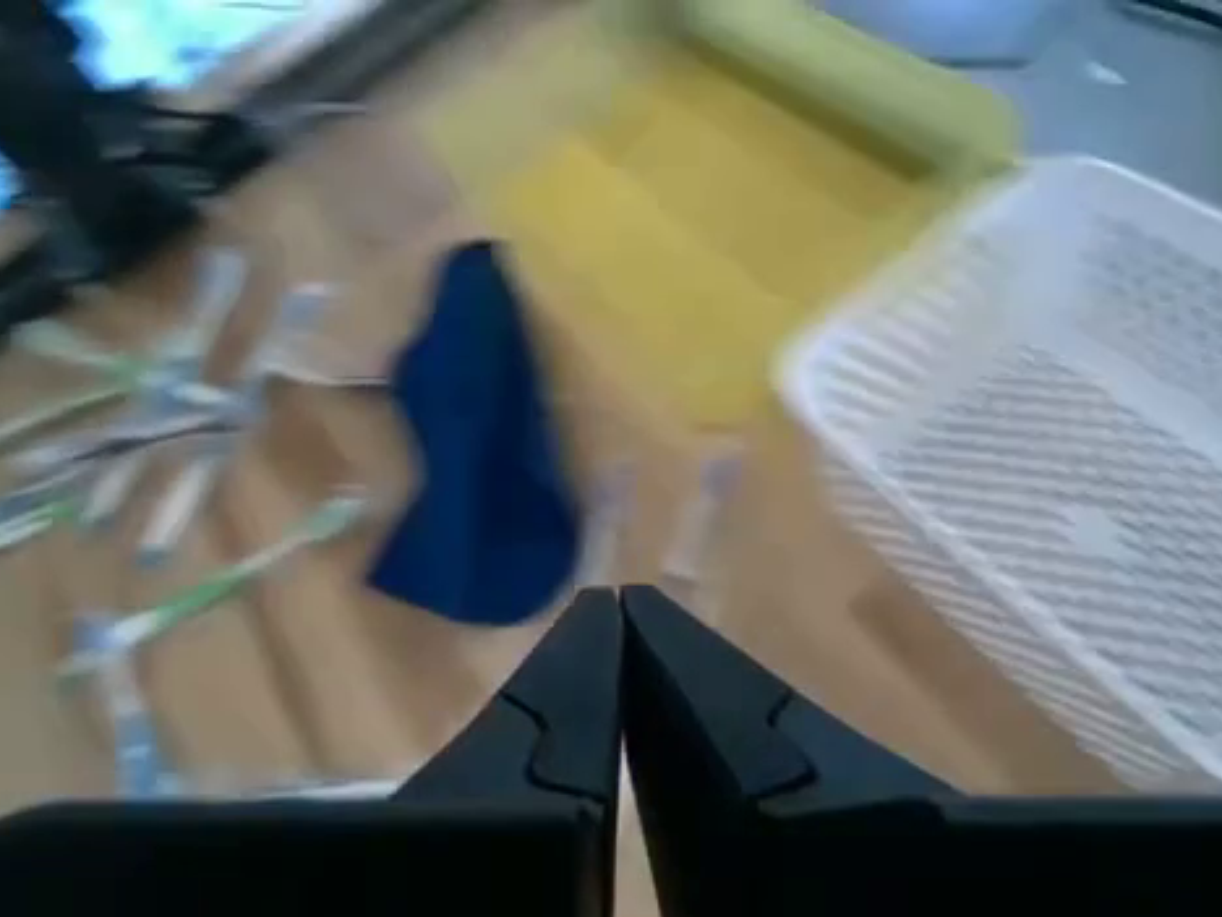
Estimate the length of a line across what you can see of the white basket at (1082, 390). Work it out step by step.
Physical span ≈ 20.4 cm
Edge pixels: (1073, 160), (1073, 730)
Span in the image = 730 - 160 = 570 px
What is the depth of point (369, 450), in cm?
45.2
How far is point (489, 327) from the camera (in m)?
0.41
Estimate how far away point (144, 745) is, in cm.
39.9
